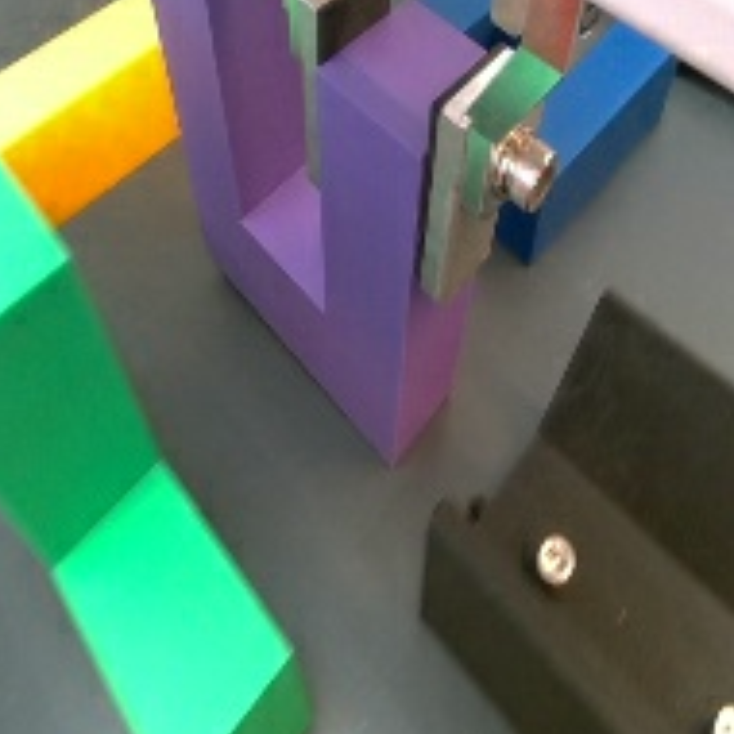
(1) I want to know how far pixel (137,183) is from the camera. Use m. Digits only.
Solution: 0.264
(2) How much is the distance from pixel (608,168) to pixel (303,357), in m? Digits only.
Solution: 0.142
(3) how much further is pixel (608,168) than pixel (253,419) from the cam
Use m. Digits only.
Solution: 0.043
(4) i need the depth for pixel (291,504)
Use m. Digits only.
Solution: 0.193
